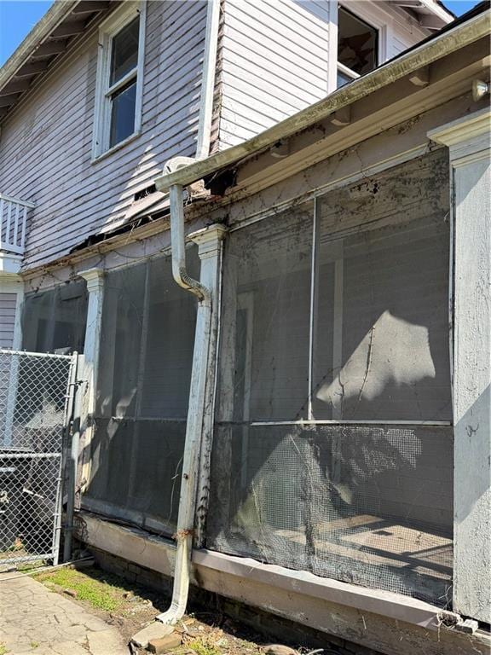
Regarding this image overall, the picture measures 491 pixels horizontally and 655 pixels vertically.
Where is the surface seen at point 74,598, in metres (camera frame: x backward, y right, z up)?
(-4.77, -1.42, -2.25)

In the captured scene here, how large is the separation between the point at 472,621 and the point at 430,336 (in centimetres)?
139

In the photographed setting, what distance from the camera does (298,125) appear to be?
140 inches

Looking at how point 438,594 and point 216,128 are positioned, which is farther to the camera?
point 216,128

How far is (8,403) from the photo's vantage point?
8141mm

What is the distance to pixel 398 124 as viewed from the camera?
3.49 metres

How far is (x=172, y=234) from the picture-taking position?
454cm

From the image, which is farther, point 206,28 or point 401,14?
point 401,14

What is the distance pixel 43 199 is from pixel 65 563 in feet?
17.7

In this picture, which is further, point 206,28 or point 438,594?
point 206,28

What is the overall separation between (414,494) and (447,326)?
0.90 metres

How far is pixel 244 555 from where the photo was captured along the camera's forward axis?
13.0 feet

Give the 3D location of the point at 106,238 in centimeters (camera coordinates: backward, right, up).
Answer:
(-660, -160, 103)

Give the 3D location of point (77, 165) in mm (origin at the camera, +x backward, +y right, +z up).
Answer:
(-7879, -2318, 2235)

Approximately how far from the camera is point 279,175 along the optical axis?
4289mm

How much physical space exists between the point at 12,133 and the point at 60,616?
28.1ft

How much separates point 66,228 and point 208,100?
3260 millimetres

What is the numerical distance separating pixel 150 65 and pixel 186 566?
5443 mm

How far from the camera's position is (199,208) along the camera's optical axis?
16.9 ft

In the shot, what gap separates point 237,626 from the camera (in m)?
4.00

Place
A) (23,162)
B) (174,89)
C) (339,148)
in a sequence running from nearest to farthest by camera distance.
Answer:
(339,148) → (174,89) → (23,162)

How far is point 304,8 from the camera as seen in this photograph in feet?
21.5

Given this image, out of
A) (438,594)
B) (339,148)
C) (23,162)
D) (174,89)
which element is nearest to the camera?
(438,594)
